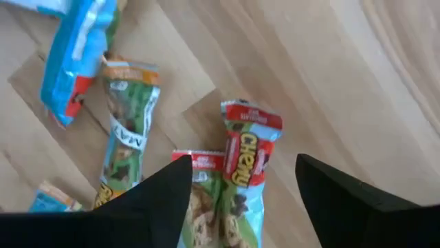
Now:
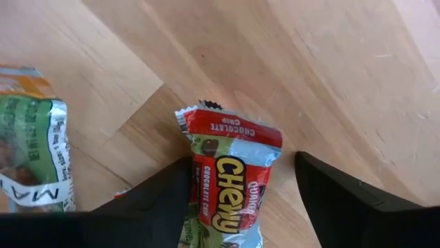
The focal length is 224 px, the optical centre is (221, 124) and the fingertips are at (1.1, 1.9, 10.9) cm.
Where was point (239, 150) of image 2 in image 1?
[256, 129]
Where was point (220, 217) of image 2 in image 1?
[237, 173]
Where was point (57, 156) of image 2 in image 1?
[146, 120]
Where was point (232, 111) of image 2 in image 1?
[255, 105]
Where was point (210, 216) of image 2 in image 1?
[230, 173]
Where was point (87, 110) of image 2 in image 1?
[168, 97]
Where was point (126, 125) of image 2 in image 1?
[187, 110]
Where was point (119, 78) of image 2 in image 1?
[191, 82]
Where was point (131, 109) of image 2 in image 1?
[193, 101]
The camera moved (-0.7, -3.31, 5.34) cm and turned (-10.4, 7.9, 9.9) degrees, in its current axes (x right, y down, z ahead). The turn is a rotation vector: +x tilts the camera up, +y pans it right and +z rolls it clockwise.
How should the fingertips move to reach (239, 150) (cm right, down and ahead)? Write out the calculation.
In image 1: (256, 129)
Lens distortion: small
Without the rotation = (256, 129) rotated by (10.4, -7.9, -9.9) degrees = (222, 85)
Parallax in y = 85 - 150 = -65 px
Pixels from centre = 85 - 124 = -39 px
Depth = (focal length × move down - pixels from centre × move ahead) / parallax = (224 × (-3.31) - (-39) × 5.34) / (-65) = (-741.44 - (-208.26)) / (-65) = -533.18 / (-65) = 8.2 cm
Right of the camera = (x - centre x) × depth / focal length = (239 - 221) × 8.2 / 224 = 0.7 cm
Down from the camera = (y - centre y) × depth / focal length = (150 - 124) × 8.2 / 224 = 1.0 cm
From the fingertips = (right, down, depth) - fingertips = (0.7, 1.0, 8.2) - (1.1, 1.9, 10.9) = (-0.4, -0.9, -2.7) cm
Between the fingers? no
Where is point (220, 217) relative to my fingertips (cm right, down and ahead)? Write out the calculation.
In image 1: (237, 173)
Lens distortion: small
Without the rotation = (237, 173) rotated by (10.4, -7.9, -9.9) degrees = (211, 131)
Parallax in y = 131 - 217 = -86 px
Pixels from centre = 131 - 124 = 7 px
Depth = (focal length × move down - pixels from centre × move ahead) / parallax = (224 × (-3.31) - 7 × 5.34) / (-86) = (-741.44 - 37.38) / (-86) = -778.82 / (-86) = 9.1 cm
Right of the camera = (x - centre x) × depth / focal length = (220 - 221) × 9.1 / 224 = 0.0 cm
Down from the camera = (y - centre y) × depth / focal length = (217 - 124) × 9.1 / 224 = 3.8 cm
From the fingertips = (right, down, depth) - fingertips = (0.0, 3.8, 9.1) - (1.1, 1.9, 10.9) = (-1.1, 1.9, -1.8) cm
Between the fingers? maybe
